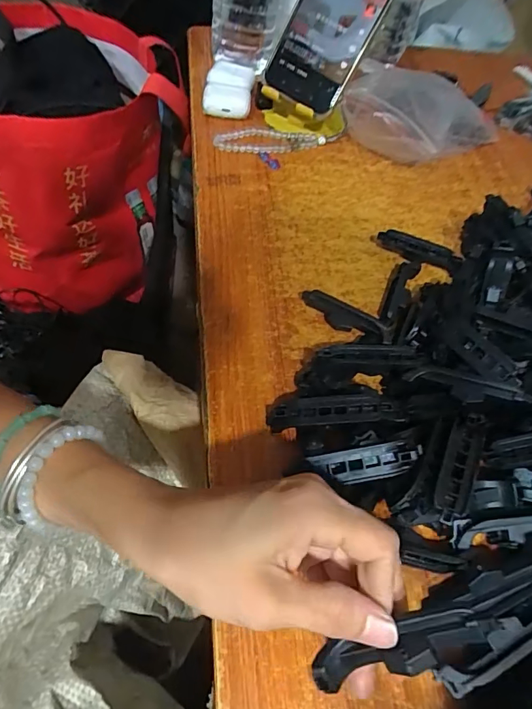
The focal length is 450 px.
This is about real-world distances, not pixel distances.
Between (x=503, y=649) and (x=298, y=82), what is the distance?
48.6 centimetres

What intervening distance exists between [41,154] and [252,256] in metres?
0.280

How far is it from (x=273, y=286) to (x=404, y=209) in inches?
6.85

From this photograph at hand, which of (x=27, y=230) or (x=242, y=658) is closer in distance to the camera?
(x=242, y=658)

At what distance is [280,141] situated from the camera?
0.471m

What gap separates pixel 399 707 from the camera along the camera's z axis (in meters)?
0.222

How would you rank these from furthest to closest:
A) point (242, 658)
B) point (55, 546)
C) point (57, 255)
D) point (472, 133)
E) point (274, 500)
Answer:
point (57, 255), point (472, 133), point (55, 546), point (242, 658), point (274, 500)

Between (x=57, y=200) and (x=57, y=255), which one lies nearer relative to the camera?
(x=57, y=200)

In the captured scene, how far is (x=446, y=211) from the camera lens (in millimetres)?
451

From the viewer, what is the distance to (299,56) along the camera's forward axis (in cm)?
45.1

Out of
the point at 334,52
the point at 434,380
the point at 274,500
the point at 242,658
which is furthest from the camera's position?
the point at 334,52

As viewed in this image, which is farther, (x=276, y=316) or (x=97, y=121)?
(x=97, y=121)

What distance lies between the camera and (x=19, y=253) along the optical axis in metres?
0.597

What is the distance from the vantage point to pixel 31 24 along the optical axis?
2.092 ft

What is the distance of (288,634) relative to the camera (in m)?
0.232

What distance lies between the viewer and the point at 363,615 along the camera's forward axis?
177 mm

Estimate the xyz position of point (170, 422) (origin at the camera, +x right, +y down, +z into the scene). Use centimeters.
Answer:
(-7.6, 5.4, 35.9)

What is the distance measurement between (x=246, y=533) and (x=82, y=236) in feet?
1.710

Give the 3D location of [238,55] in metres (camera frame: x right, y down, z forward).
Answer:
(-0.033, -0.357, 0.540)

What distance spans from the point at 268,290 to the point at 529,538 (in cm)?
23.8

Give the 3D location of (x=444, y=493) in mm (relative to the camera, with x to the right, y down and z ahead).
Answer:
(97, 75, 245)

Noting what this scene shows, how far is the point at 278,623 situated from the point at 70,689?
0.853 ft

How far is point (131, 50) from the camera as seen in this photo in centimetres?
61.5
